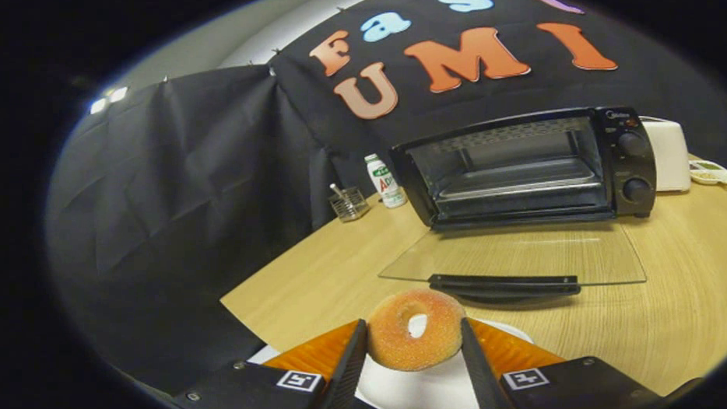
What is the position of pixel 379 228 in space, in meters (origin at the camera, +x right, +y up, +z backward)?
(0.040, -0.069, -0.651)

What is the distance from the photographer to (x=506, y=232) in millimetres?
337

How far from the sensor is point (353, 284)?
40.6 cm

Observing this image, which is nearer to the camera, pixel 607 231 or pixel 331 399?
pixel 331 399

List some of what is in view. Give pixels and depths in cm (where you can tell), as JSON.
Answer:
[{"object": "wooden table", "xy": [687, 296]}, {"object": "white plate", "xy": [423, 397], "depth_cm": 14.2}, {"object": "clear glass holder", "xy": [349, 203]}, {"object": "dark handle", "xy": [506, 284], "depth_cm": 18.3}, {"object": "small white bottle", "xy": [384, 180], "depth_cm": 74.6}, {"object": "white appliance", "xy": [669, 153]}]

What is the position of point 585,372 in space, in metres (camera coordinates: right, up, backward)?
(0.070, -0.062, -0.040)

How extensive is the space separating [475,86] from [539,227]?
0.706 metres

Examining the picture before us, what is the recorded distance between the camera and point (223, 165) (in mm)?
1007

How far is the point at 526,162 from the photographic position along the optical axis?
43.6cm

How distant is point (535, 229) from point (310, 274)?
45.4 cm

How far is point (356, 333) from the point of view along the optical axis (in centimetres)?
11.7

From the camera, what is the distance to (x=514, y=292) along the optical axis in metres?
0.177

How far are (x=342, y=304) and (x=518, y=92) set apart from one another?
879mm

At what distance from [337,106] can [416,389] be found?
1.269m

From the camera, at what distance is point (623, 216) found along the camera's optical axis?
0.649 ft

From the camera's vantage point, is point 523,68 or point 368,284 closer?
point 368,284

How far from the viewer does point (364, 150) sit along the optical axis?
1244 millimetres

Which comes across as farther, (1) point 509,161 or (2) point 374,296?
(1) point 509,161
